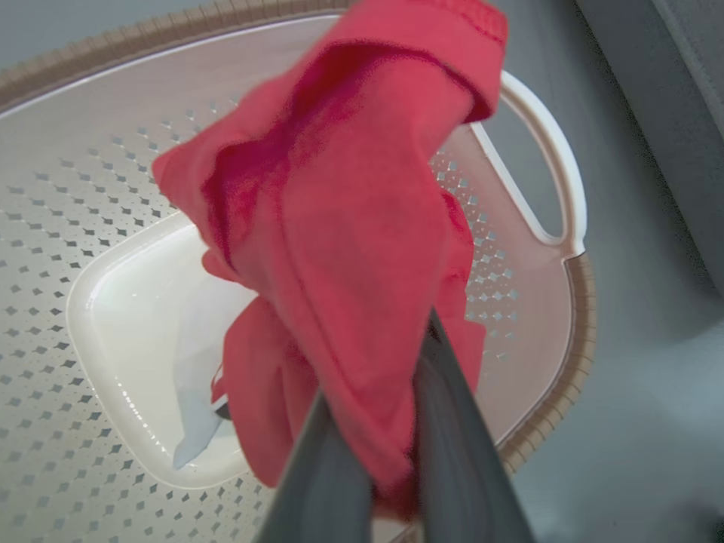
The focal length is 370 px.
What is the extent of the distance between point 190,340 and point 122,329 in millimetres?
45

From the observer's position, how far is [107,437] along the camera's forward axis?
25.3 centimetres

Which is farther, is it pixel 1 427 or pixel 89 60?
pixel 1 427

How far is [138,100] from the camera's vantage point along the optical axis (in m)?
0.177

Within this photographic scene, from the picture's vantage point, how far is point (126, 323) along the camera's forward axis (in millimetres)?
274

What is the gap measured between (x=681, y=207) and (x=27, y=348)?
1.674ft

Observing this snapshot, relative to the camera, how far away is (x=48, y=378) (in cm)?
23.9

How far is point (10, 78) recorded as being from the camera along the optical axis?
142 mm

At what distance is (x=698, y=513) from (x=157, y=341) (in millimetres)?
507

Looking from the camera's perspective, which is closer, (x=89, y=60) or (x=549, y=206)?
(x=89, y=60)

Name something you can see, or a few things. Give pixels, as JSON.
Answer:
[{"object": "red garment", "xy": [342, 227]}]

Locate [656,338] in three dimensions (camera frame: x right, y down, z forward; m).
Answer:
(0.301, 0.070, 0.345)

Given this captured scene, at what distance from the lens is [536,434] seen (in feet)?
0.487

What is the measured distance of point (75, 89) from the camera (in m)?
0.157

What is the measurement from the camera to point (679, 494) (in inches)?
12.66

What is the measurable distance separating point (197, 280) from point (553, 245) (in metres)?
0.243

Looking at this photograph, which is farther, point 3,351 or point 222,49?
point 3,351

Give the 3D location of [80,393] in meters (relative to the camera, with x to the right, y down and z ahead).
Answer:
(-0.182, 0.079, 0.254)
